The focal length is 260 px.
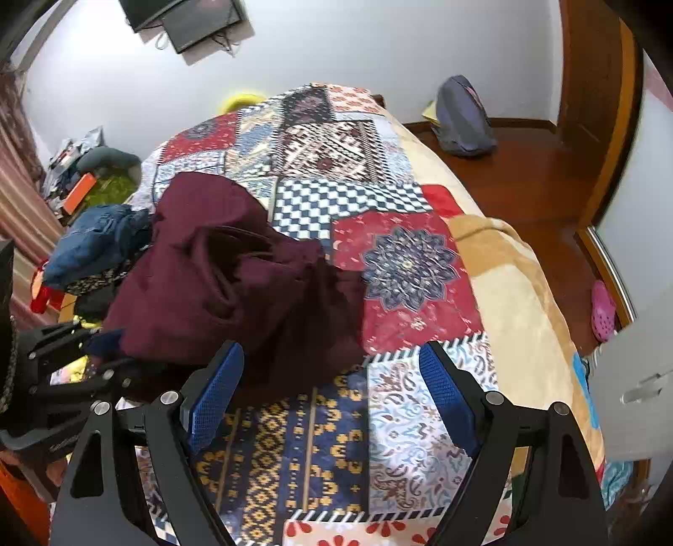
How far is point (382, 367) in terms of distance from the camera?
0.823 feet

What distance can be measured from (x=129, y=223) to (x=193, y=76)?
1.259 metres

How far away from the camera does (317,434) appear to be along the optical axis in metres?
0.210

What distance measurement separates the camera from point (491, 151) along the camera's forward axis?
1167 millimetres

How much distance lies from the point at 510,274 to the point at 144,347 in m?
0.361

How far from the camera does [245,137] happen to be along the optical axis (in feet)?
2.130

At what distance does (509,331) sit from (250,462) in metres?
0.286

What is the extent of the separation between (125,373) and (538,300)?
405mm

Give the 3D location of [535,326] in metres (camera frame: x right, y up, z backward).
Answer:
(0.231, -0.054, -0.217)

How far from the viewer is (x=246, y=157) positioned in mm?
584

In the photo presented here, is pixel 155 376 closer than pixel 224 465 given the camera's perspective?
Yes

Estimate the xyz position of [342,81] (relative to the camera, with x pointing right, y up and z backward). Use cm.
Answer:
(8.3, 112.8, -116.6)

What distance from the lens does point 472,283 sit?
0.264m

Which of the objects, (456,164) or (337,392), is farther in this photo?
(456,164)

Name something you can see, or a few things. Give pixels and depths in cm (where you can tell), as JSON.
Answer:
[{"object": "pink shoe", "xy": [604, 311]}, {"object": "grey backpack", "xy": [462, 117], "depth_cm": 105.8}, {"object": "bedspread", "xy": [400, 420], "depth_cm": 20.9}]

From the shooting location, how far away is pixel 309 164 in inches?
20.35

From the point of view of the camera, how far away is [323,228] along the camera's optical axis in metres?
0.389

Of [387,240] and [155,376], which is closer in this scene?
[155,376]
